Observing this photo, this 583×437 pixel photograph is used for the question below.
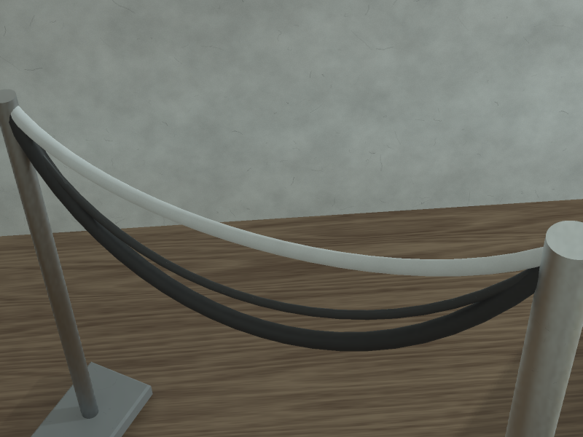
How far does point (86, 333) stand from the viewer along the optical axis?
903 millimetres

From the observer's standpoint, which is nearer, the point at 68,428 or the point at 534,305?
the point at 534,305

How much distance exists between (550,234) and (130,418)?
456mm

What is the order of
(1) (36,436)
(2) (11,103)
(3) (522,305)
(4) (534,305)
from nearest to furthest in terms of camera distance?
(4) (534,305) < (2) (11,103) < (1) (36,436) < (3) (522,305)

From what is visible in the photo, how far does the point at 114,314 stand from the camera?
3.015 feet

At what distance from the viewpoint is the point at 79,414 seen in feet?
2.690

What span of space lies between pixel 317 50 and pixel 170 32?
156 millimetres

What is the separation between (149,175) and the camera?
3.863 feet

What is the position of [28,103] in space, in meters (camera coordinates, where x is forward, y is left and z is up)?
(1.096, 0.286, 0.125)

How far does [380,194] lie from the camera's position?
122.1cm

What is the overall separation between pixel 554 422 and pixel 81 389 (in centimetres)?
38.8

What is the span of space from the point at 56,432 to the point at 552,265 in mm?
479

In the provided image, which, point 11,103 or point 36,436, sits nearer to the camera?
point 11,103

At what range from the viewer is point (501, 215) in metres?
1.001

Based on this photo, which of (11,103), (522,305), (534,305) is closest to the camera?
(534,305)

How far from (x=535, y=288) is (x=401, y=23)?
0.607m

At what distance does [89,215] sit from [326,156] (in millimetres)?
563

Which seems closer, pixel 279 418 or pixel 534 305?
pixel 534 305

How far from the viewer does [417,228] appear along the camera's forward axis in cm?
99.1

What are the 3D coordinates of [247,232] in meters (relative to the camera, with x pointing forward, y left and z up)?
(0.585, 0.026, -0.008)

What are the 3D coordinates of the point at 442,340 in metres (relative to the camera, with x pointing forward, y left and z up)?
(0.886, -0.133, -0.107)

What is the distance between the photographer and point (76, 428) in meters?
0.810

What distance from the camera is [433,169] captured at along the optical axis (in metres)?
1.199
